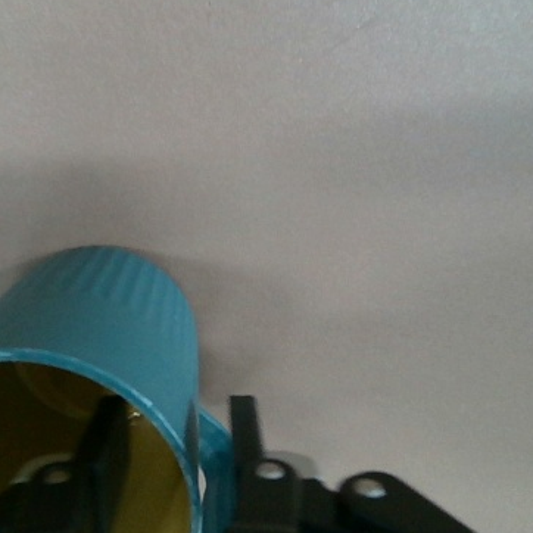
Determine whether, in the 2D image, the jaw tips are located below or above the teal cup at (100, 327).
below
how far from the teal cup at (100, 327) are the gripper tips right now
0.040 meters
